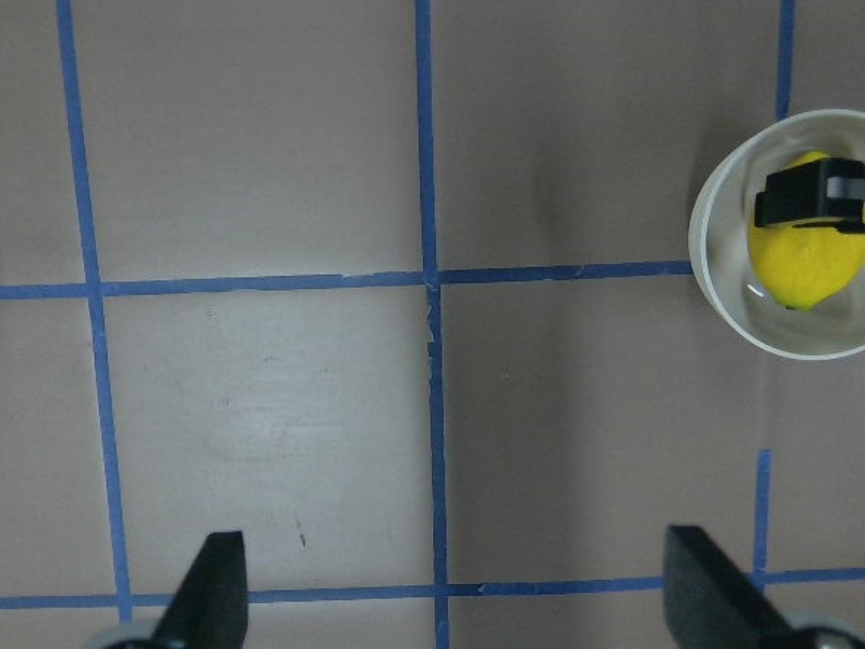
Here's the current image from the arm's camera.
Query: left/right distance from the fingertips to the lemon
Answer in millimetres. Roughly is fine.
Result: Right: 237 mm.
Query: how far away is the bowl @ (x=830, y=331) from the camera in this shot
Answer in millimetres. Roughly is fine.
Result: Approximately 441 mm.
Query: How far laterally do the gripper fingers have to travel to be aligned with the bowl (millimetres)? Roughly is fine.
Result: Right: 266 mm.
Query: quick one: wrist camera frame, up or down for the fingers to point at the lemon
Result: Up.
